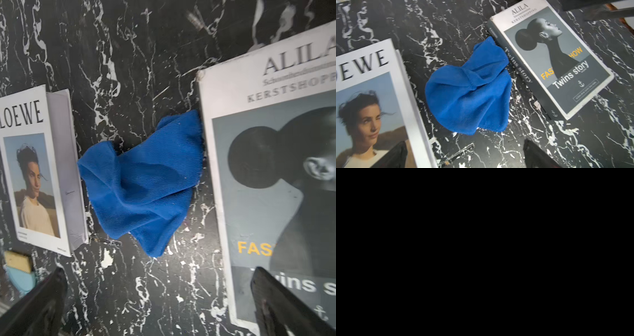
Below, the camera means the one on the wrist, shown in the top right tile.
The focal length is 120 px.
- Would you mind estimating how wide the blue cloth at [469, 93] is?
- Around 17.2 cm
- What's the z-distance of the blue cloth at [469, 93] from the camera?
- Around 24.2 cm
